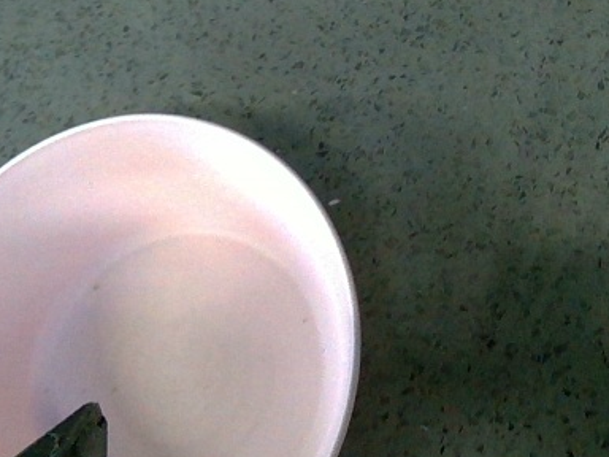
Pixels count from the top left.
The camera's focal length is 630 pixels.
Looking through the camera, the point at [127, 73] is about 0.24 metres away.
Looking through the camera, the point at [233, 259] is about 0.19 metres away.
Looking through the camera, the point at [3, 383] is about 0.18 metres away.
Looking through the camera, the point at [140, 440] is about 0.18 metres away.
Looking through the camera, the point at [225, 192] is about 0.18 metres away.
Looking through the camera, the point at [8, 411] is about 0.18 metres away.
